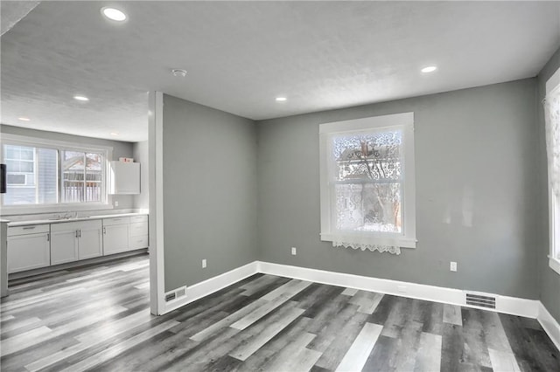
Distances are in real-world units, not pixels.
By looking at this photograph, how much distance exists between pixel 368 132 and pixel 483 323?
8.37ft

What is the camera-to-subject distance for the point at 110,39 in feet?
7.22

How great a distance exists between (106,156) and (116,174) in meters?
0.52

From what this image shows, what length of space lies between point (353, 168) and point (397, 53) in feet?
6.23

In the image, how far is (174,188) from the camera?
3621mm

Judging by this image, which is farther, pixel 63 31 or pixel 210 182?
pixel 210 182

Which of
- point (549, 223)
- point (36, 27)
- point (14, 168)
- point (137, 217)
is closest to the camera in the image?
point (36, 27)

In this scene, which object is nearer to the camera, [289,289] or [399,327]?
[399,327]

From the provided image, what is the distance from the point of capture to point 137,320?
3197mm

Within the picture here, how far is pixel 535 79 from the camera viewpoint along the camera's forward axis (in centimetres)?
314

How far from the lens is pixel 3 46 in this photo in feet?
7.40

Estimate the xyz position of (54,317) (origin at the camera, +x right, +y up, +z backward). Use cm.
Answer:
(-253, -148, -333)

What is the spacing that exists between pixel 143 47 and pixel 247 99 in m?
1.58

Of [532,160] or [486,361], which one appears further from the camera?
[532,160]

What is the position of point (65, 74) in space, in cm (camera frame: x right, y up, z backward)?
(-208, 108, -286)

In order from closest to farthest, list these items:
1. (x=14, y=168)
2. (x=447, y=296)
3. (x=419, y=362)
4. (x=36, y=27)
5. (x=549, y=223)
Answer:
(x=36, y=27) < (x=419, y=362) < (x=549, y=223) < (x=447, y=296) < (x=14, y=168)

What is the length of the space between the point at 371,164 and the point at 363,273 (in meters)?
1.53

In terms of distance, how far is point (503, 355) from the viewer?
246 cm

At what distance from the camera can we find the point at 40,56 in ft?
8.07

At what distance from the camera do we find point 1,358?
2.50m

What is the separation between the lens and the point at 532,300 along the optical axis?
315 centimetres

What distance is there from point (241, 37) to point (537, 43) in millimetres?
2352

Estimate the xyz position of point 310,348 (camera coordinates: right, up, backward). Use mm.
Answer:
(266, -1436, -2607)
